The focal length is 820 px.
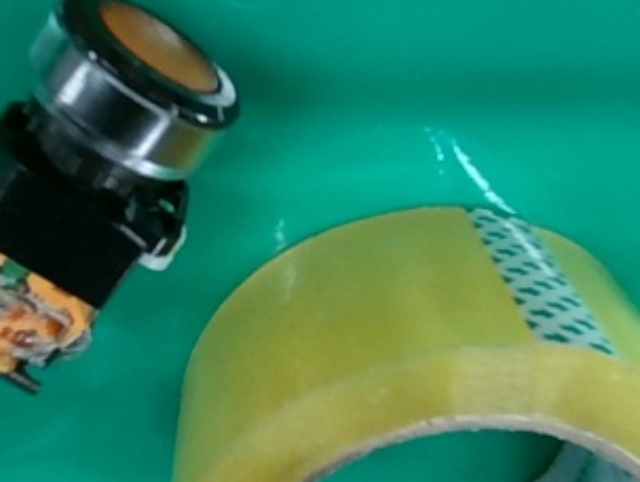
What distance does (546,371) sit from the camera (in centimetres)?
13.4

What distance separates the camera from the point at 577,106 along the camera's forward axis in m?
0.163

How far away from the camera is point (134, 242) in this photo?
0.443ft

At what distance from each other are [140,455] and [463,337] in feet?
0.313

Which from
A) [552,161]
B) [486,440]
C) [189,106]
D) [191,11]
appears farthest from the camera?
[486,440]

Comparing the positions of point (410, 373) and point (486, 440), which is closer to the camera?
point (410, 373)

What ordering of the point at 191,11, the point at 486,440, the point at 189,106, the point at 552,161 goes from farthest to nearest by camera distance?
1. the point at 486,440
2. the point at 552,161
3. the point at 191,11
4. the point at 189,106

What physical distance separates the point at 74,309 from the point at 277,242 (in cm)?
4.7

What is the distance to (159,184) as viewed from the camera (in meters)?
0.139

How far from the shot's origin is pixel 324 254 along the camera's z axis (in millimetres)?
165

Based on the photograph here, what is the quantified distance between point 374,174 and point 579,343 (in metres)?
0.052

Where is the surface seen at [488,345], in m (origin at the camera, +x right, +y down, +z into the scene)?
(0.026, 0.017, 0.133)

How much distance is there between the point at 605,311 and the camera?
0.151 m

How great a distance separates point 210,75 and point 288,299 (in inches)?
1.82

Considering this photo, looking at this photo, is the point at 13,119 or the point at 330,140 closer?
the point at 13,119

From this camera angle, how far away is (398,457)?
0.203 meters

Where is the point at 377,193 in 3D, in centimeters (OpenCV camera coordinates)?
(1.1, -1.0, 16.8)

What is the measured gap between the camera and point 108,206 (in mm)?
134

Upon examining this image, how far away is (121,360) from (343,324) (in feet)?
0.201

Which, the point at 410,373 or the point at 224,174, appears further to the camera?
the point at 224,174

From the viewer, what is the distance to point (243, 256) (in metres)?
0.171

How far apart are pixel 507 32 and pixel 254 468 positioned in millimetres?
91

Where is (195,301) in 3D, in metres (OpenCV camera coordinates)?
(-0.027, 0.013, 0.175)
